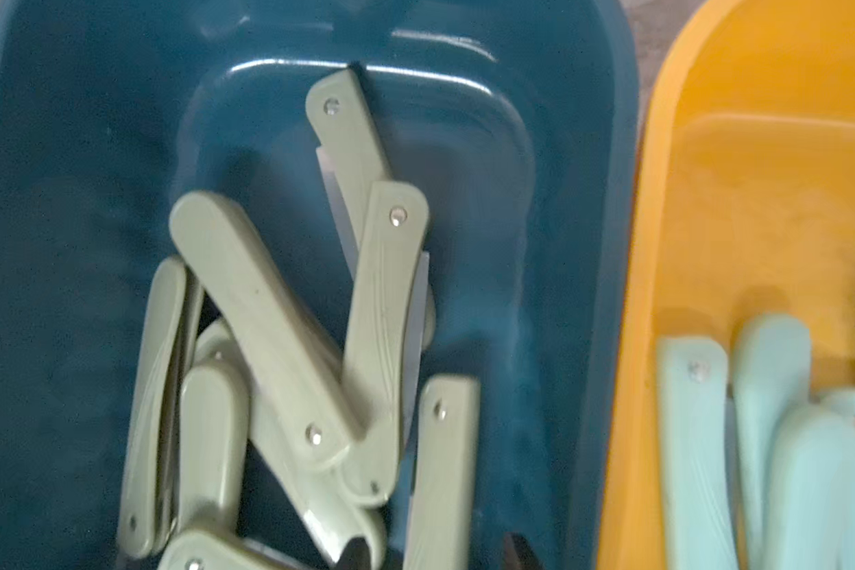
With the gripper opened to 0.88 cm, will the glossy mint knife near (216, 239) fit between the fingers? No
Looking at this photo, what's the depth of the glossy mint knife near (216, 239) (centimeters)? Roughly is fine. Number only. 15
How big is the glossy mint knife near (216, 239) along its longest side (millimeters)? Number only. 95
